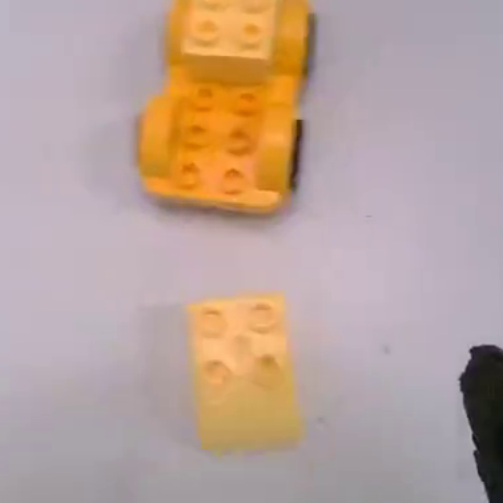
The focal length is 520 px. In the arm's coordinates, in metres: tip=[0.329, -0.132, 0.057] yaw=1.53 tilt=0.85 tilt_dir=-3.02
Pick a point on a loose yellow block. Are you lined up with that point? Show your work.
Loose yellow block: at (248, 410)
Where the gripper would land if lowered vertically: (257, 384)
Gap right in the image ≈ -0.004 m
Gap up in the image ≈ -0.008 m
Image right, in the arm's axes = (cos(yaw), sin(yaw)) = (cos(1.53), sin(1.53)) = (0.041, 0.999)
Image up, in the arm's axes = (-sin(yaw), cos(yaw)) = (-0.999, 0.041)
Move = gap right × image right + gap up × image up = -0.004 × (0.041, 0.999) + (-0.008) × (-0.999, 0.041) = (0.008, -0.004) m
New position = tip + move = (0.329, -0.132) + (0.008, -0.004) = (0.337, -0.136) m
Length of the move = √(0.008² + (-0.004)²) = 0.009 m
Lined up (within 0.02 m)? 0.009 < 0.02, so yes
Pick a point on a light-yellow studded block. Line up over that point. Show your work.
Light-yellow studded block: at (230, 59)
Where the gripper would land if lowered vertically: (257, 384)
Gap right in the image ≈ -0.004 m
Gap up in the image ≈ 0.107 m
Image right, in the arm's axes = (cos(yaw), sin(yaw)) = (cos(1.53), sin(1.53)) = (0.041, 0.999)
Image up, in the arm's axes = (-sin(yaw), cos(yaw)) = (-0.999, 0.041)
Move = gap right × image right + gap up × image up = -0.004 × (0.041, 0.999) + 0.107 × (-0.999, 0.041) = (-0.107, 0.000) m
New position = tip + move = (0.329, -0.132) + (-0.107, 0.000) = (0.222, -0.132) m
Length of the move = √((-0.107)² + 0.000²) = 0.107 m
Lined up before the move (within 0.02 m)? 0.107 ≥ 0.02, so no
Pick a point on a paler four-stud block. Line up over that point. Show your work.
Paler four-stud block: at (232, 31)
Where the gripper would land if lowered vertically: (257, 384)
Gap right in the image ≈ -0.003 m
Gap up in the image ≈ 0.118 m
Image right, in the arm's axes = (cos(yaw), sin(yaw)) = (cos(1.53), sin(1.53)) = (0.041, 0.999)
Image up, in the arm's axes = (-sin(yaw), cos(yaw)) = (-0.999, 0.041)
Move = gap right × image right + gap up × image up = -0.003 × (0.041, 0.999) + 0.118 × (-0.999, 0.041) = (-0.118, 0.002) m
New position = tip + move = (0.329, -0.132) + (-0.118, 0.002) = (0.211, -0.130) m
Length of the move = √((-0.118)² + 0.002²) = 0.118 m
Lined up before the move (within 0.02 m)? 0.118 ≥ 0.02, so no
